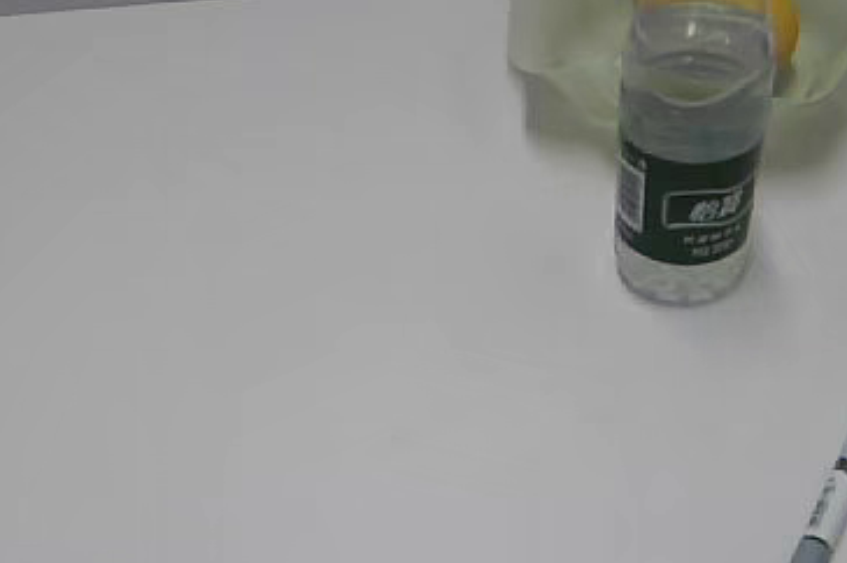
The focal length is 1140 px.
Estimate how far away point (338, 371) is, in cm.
48.3
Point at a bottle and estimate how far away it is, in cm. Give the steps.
Location: (696, 59)
Opposite edges: (623, 96), (769, 107)
Span in the image = √((769 − 623)² + (107 − 96)²) = 146 px
Physical span ≈ 5.6 cm
Depth = focal length × physical span ÷ span in the image = 1140 × 5.6 ÷ 146 = 43.7 cm
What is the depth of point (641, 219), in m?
0.47
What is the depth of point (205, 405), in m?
0.47
